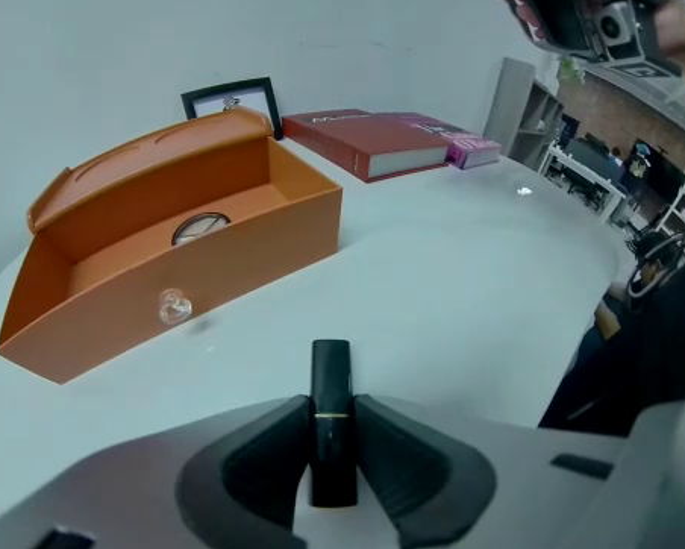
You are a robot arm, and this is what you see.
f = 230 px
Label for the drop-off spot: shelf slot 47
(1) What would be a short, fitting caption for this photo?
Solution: Robot gripper at a white table
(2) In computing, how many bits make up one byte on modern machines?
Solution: Eight bits
(3) distance camera the box at (185, 249)
Answer in centimeters. Round it.
Solution: 10 cm
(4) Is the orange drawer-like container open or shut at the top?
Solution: Open at the top
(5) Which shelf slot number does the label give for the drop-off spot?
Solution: The label gives shelf slot 47.
(6) Please tell me the depth of the black lipstick tube at (332, 378) as seen from the camera. Answer in centimeters. Round it.
Solution: 11 cm
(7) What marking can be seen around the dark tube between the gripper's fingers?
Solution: It has a thin gold-coloured band around it.
